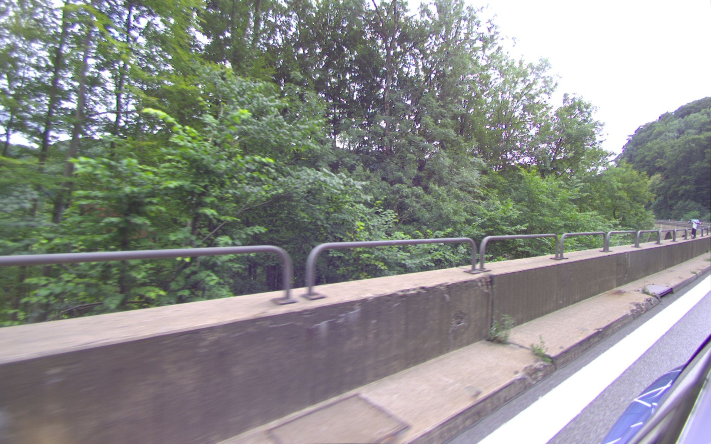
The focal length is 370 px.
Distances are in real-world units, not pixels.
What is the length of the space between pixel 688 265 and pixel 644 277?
4456mm

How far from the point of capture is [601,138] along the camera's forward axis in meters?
30.2

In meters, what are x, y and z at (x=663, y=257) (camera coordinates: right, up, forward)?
(8.55, -1.04, 10.04)

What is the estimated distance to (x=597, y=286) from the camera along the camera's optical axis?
650 cm

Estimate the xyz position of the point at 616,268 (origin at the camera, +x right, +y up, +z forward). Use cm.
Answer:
(525, -96, 725)

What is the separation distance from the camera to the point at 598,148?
30402 millimetres

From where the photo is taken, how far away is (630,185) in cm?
3456

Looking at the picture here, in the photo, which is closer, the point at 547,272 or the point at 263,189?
the point at 547,272

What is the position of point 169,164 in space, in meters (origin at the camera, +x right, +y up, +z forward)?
(-3.82, 1.09, 7.75)

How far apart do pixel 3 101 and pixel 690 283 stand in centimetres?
1841

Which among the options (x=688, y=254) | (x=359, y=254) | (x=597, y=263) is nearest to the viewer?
(x=597, y=263)

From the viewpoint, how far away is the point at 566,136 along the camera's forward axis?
26985mm

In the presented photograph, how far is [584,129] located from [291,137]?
25945mm

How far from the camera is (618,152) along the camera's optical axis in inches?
1178

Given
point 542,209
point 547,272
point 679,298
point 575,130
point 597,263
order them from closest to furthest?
point 547,272
point 597,263
point 679,298
point 542,209
point 575,130

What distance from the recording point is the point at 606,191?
35.1 m

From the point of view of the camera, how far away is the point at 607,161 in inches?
1233

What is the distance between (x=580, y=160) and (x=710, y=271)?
29.1m

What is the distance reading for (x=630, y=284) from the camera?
776cm

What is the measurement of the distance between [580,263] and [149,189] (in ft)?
24.5

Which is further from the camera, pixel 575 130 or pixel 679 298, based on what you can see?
pixel 575 130

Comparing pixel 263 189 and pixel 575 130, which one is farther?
pixel 575 130

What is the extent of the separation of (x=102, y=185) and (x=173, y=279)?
262 cm
